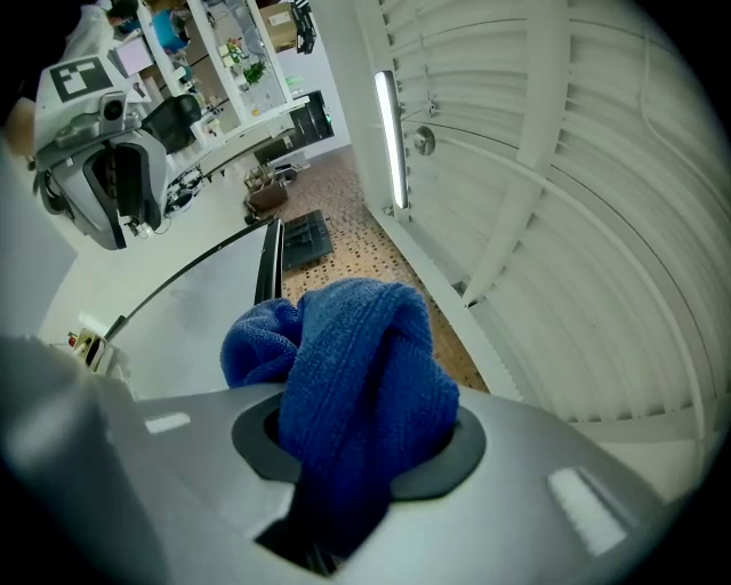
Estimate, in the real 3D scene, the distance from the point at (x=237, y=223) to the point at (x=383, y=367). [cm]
Around 433.0 cm.
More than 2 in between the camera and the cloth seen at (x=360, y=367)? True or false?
True.
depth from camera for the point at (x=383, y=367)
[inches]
It's roughly 2.9 in from the lens.
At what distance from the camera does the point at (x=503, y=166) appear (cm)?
It's about 76.0 cm away.
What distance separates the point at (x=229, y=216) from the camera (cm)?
I'd estimate 289.6 cm.
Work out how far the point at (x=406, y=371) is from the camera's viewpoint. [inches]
Approximately 2.7 in.
